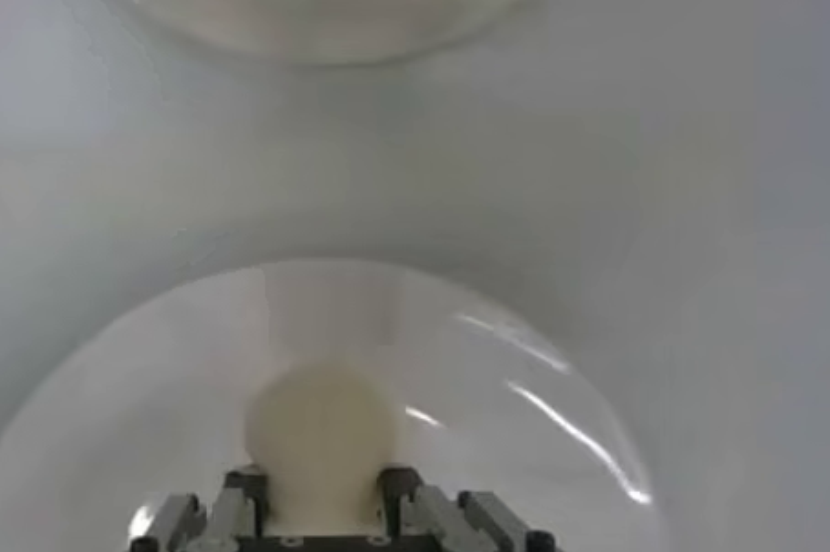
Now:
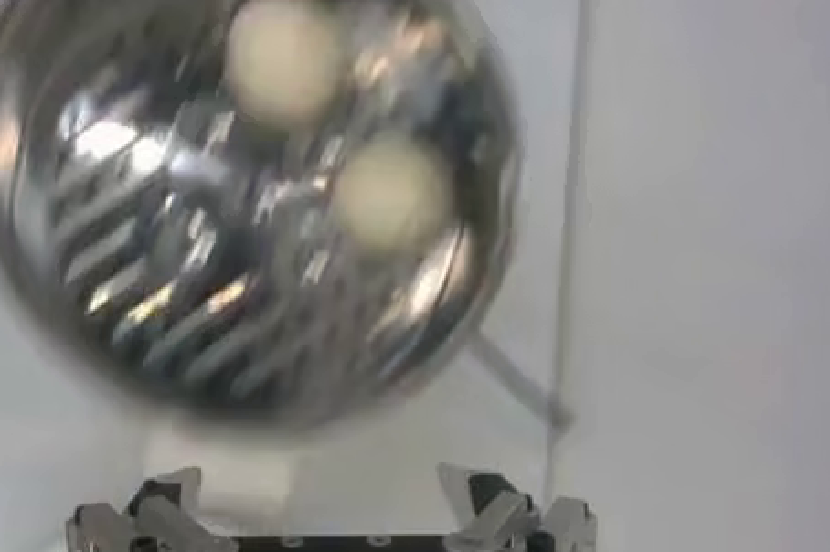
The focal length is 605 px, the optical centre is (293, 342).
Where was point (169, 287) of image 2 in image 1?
out of view
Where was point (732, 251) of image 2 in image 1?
out of view
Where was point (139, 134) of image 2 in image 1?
out of view
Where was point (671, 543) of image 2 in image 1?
out of view
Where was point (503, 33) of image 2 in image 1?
out of view
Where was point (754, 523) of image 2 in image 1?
out of view
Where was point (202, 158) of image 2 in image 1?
out of view
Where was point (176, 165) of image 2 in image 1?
out of view
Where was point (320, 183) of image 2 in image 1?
out of view
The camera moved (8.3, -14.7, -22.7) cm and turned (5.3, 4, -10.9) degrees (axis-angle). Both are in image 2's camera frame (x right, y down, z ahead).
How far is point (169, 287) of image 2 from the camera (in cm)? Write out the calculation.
Match in image 1: out of view, so can't triangulate
Estimated depth ≈ 37.4 cm
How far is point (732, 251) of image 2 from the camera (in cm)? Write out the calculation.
Match in image 1: out of view, so can't triangulate
Estimated depth ≈ 59.8 cm
